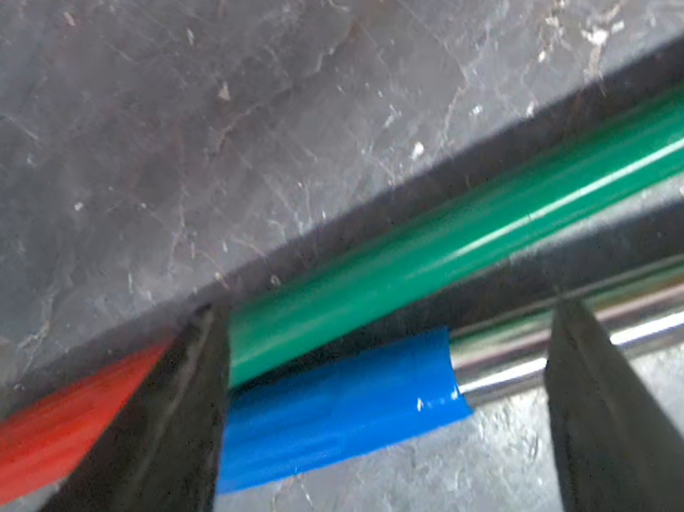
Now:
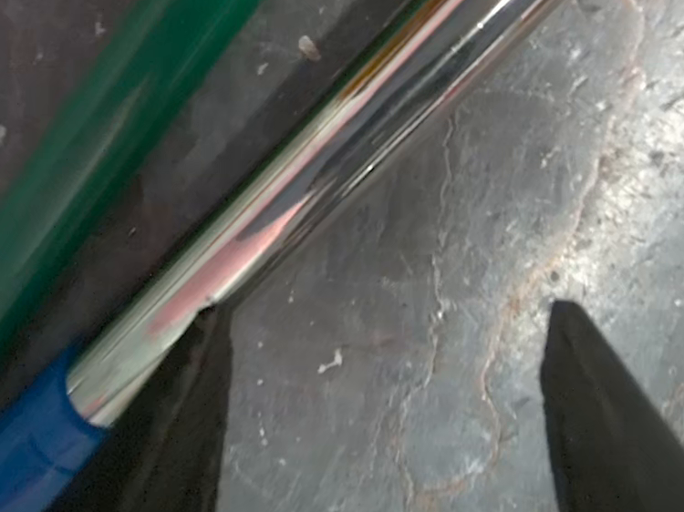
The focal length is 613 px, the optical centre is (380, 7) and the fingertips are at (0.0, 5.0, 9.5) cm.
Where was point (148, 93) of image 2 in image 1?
[594, 186]
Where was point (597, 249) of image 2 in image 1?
out of view
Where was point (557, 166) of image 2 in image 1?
out of view
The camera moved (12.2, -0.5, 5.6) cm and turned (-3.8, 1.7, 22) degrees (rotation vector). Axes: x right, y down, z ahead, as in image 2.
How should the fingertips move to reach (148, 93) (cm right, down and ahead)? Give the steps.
Match in image 1: (594, 186)
Lens distortion: small
Without the rotation = (594, 186) rotated by (3.8, -1.7, -22) degrees = (614, 55)
Shift in x = 614 − 148 = 466 px
Pixels from centre = 614 − 380 = 234 px
Depth = (focal length × move right − pixels from centre × move ahead) ÷ shift = (613 × 12.2 − 234 × 5.6) ÷ 466 = (7478.6 − 1310.4) ÷ 466 = 6168.2 ÷ 466 = 13.2 cm
Right of the camera ≈ -5.0 cm
Down from the camera ≈ 1.7 cm
Offset = (right, down, depth) − fingertips = (-5.0, 1.7, 13.2) − (0.0, 5.0, 9.5) = (-5.0, -3.3, 3.7) cm
Is that point where the fingertips would close? no
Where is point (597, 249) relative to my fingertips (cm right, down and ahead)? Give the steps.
Match in image 1: out of view, so can't triangulate
Estimated depth ≈ 14.1 cm
Right of the camera ≈ 5.0 cm
Down from the camera ≈ 5.2 cm
Offset = (right, down, depth) − fingertips = (5.0, 5.2, 14.1) − (0.0, 5.0, 9.5) = (5.0, 0.2, 4.6) cm
Is that point where the fingertips would close? no
